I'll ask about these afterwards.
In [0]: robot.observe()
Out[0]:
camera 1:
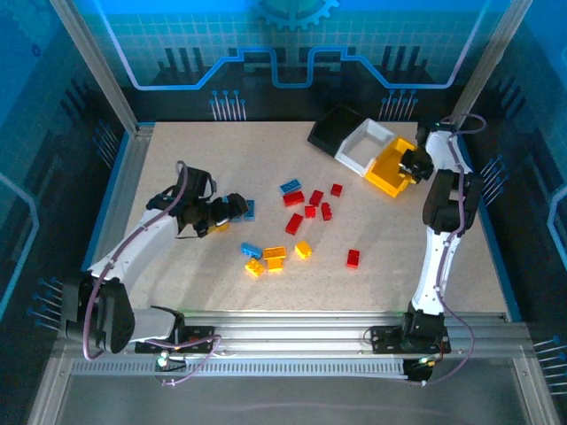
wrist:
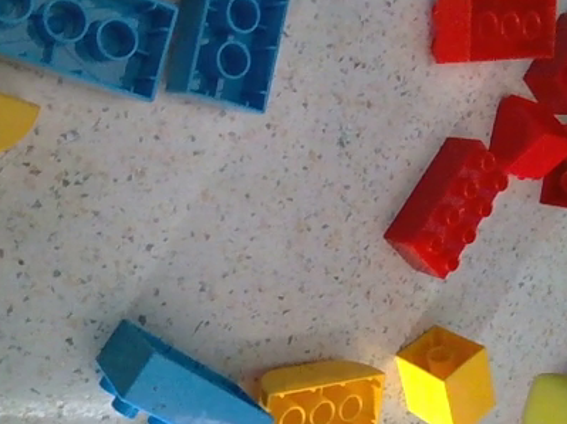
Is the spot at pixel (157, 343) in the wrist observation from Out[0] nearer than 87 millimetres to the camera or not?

No.

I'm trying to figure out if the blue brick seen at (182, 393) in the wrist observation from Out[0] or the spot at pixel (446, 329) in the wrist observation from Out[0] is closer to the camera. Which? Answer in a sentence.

The blue brick seen at (182, 393) in the wrist observation from Out[0] is closer to the camera.

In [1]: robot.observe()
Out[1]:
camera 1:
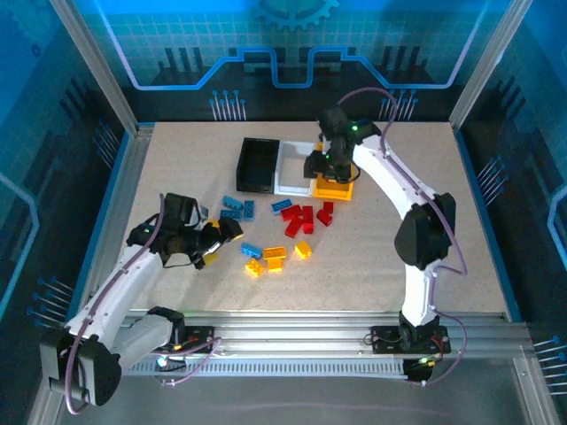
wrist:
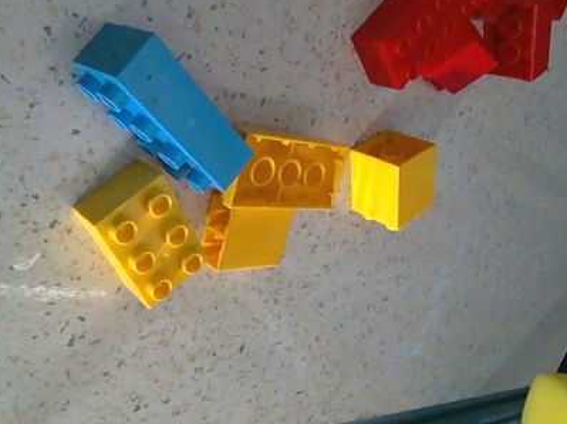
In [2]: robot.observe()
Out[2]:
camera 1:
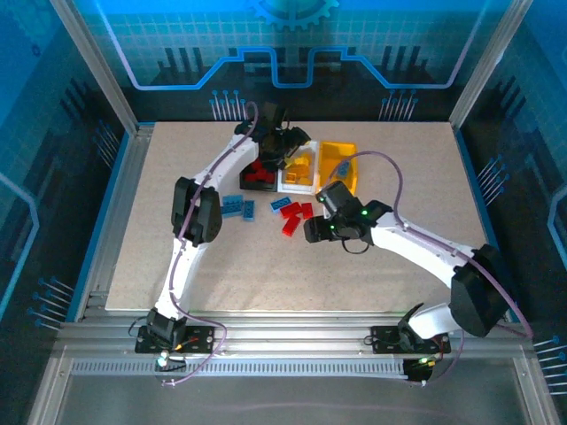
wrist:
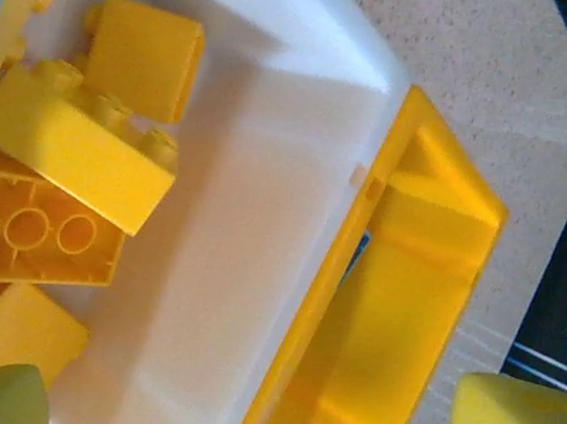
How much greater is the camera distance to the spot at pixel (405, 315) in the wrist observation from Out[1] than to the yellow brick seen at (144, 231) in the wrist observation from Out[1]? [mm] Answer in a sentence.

It's 207 millimetres deeper.

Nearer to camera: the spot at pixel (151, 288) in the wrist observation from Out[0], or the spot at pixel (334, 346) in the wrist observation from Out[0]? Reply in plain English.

The spot at pixel (151, 288) in the wrist observation from Out[0].

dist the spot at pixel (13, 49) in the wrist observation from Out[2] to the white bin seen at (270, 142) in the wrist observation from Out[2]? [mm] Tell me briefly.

About 83 millimetres.

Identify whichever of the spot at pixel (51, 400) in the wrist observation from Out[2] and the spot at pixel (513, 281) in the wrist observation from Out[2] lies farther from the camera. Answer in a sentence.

The more distant is the spot at pixel (513, 281) in the wrist observation from Out[2].

